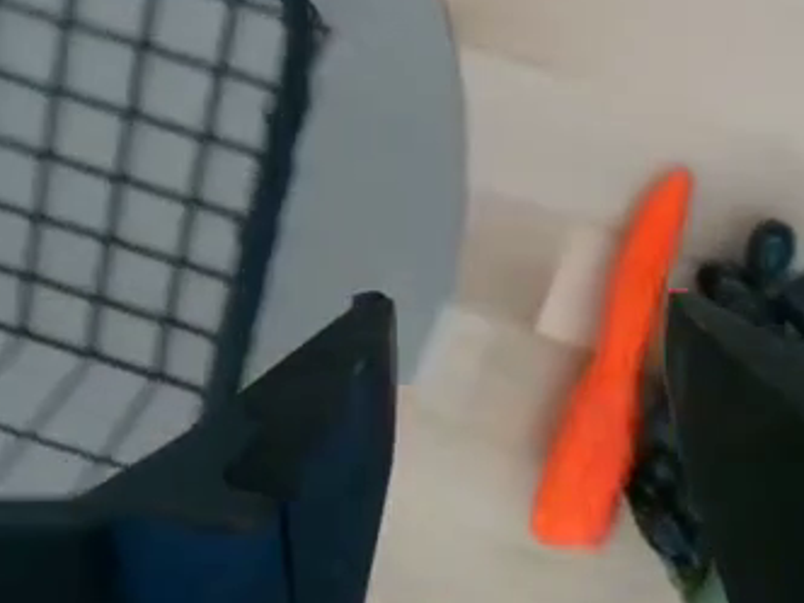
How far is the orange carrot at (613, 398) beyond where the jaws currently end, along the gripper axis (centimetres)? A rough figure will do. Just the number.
13
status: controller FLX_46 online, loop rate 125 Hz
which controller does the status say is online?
FLX_46
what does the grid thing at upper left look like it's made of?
It looks like dark wire or plastic mesh with a thicker dark rim.
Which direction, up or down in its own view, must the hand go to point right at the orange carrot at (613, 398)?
down
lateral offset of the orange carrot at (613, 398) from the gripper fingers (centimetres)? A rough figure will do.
right by 4
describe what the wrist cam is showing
Dark gripper fingers reach over a pale surface with an orange carrot, a bunch of dark, shiny rounded items beside it, and a black mesh container on a grey round-edged surface.
